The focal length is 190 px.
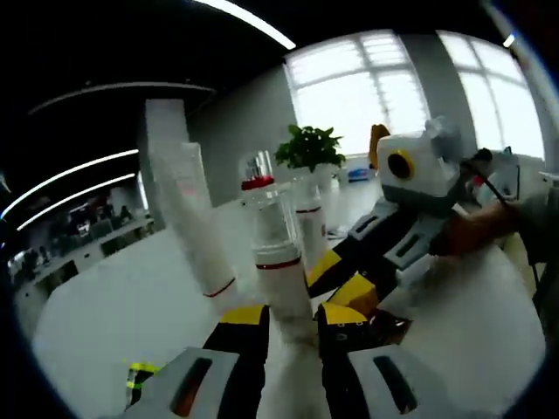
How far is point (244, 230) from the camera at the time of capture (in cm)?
48.3

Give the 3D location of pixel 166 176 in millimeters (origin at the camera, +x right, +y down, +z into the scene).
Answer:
(-106, -38, 132)

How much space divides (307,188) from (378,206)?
0.085 m

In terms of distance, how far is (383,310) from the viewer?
138 millimetres

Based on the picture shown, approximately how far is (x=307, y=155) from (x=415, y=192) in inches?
31.69

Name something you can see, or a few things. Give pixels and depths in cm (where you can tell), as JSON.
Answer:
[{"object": "tall white tube", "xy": [190, 223], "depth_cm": 15.2}, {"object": "plant", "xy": [308, 147], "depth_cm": 88.6}, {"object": "clear-capped bottle", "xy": [278, 262]}, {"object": "red-collared pump bottle", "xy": [256, 188], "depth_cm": 23.5}]

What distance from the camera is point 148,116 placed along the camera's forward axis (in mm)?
1740

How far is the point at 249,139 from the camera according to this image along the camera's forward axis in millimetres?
2592

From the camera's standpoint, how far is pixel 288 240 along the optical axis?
0.377 ft

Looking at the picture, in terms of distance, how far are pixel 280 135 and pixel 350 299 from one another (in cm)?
254.7

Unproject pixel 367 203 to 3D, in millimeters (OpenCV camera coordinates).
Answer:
(224, -47, 494)

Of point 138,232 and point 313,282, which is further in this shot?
point 138,232

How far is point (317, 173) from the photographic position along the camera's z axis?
0.887 m

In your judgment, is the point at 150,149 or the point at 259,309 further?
the point at 150,149

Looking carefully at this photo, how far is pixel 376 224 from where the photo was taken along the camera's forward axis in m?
0.153

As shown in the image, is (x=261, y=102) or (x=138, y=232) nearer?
(x=261, y=102)

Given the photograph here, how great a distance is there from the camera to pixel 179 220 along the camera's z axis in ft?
0.474

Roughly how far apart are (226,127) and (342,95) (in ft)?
6.307
